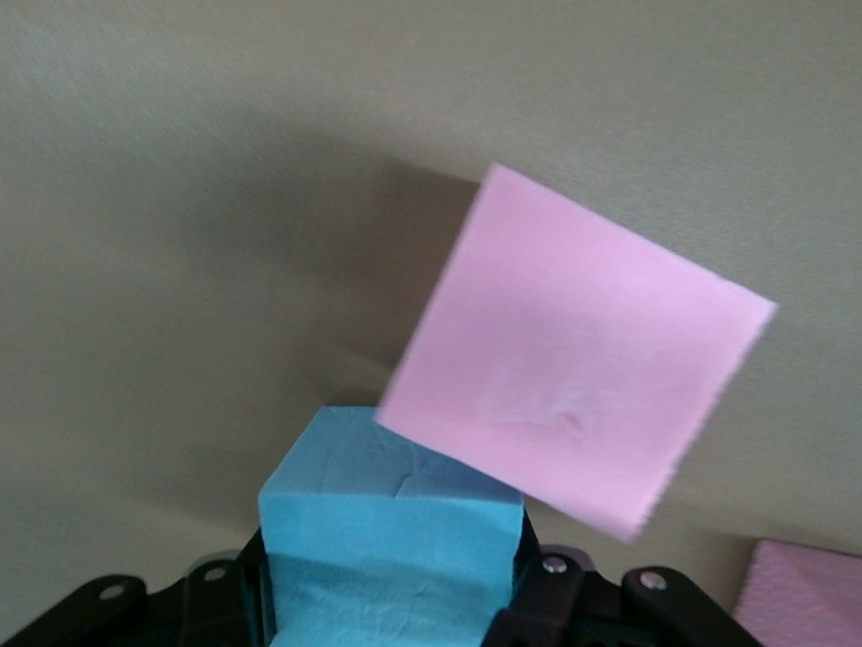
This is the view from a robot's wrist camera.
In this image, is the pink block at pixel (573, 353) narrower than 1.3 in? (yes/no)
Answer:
No.
